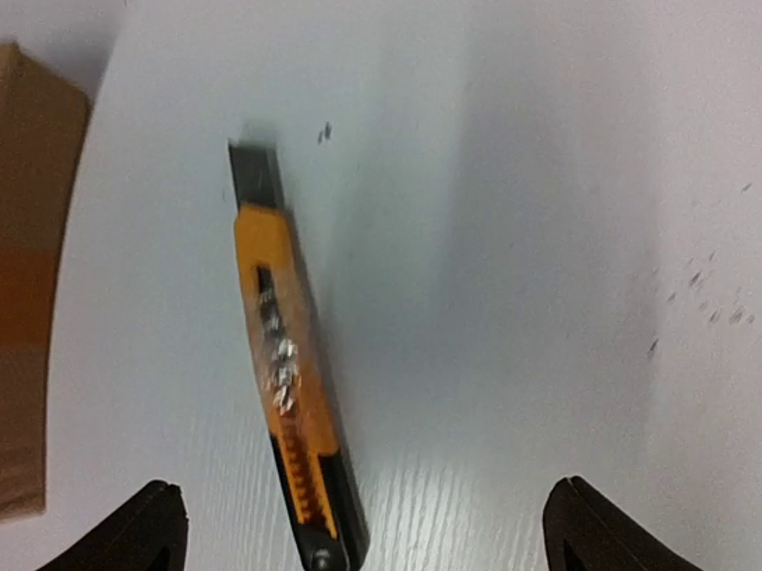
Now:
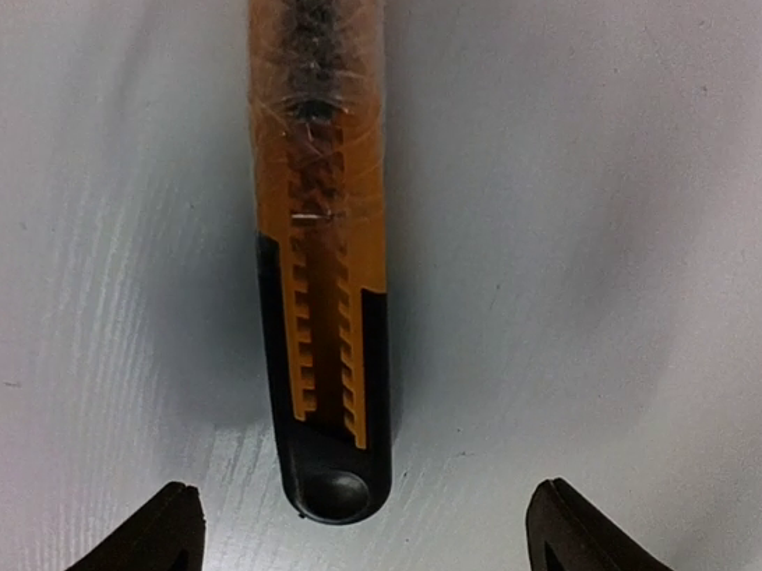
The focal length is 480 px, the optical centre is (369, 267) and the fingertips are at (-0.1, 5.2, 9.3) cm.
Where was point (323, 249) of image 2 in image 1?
[298, 438]
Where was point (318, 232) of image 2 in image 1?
[294, 429]
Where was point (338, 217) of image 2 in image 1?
[301, 420]
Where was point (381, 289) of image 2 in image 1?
[329, 454]
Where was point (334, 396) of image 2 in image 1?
[319, 512]
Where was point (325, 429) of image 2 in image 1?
[315, 527]
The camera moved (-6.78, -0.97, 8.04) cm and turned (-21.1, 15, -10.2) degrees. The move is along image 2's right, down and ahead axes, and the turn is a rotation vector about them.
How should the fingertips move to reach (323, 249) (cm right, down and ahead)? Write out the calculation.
Match in image 1: (298, 438)
Lens distortion: small
With the camera's turn undone = (298, 438) rotated by (21.1, -15, 10.2) degrees = (154, 234)
Parallax in x = 154 - 323 = -169 px
Pixels from centre = 154 - 369 = -215 px
Depth = (focal length * move right - pixels from centre * move ahead) / parallax = (480 * (-6.78) - (-215) * 8.04) / (-169) = (-3254.4 - (-1728.6)) / (-169) = -1525.8 / (-169) = 9.0 cm
Right of the camera = (x - centre x) * depth / focal length = (323 - 369) * 9.0 / 480 = -0.9 cm
Down from the camera = (y - centre y) * depth / focal length = (249 - 267) * 9.0 / 480 = -0.3 cm
Offset = (right, down, depth) - fingertips = (-0.9, -0.3, 9.0) - (-0.1, 5.2, 9.3) = (-0.8, -5.5, -0.3) cm
Would the fingertips close on that exact spot? no
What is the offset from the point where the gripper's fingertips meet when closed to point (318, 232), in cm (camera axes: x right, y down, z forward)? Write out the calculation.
Match in image 1: (294, 429)
Lens distortion: small
With the camera's turn undone = (294, 429) rotated by (21.1, -15, 10.2) degrees = (150, 224)
Parallax in x = 150 - 318 = -168 px
Pixels from centre = 150 - 369 = -219 px
Depth = (focal length * move right - pixels from centre * move ahead) / parallax = (480 * (-6.78) - (-219) * 8.04) / (-168) = (-3254.4 - (-1760.76)) / (-168) = -1493.64 / (-168) = 8.9 cm
Right of the camera = (x - centre x) * depth / focal length = (318 - 369) * 8.9 / 480 = -0.9 cm
Down from the camera = (y - centre y) * depth / focal length = (232 - 267) * 8.9 / 480 = -0.6 cm
Offset = (right, down, depth) - fingertips = (-0.9, -0.6, 8.9) - (-0.1, 5.2, 9.3) = (-0.8, -5.8, -0.4) cm
Would the fingertips close on that exact spot? no
